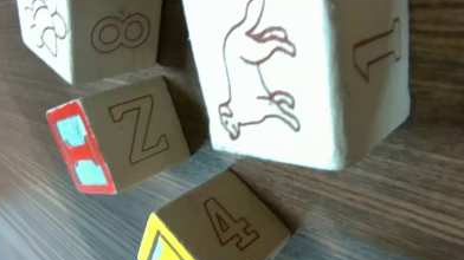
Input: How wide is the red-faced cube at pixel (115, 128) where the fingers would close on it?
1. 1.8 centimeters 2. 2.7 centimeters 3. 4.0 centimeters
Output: 3
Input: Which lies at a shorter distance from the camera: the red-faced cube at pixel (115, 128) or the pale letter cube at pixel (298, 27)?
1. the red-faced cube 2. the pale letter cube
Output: 2
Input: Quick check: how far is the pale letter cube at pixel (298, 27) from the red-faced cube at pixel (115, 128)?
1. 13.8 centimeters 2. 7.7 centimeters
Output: 2
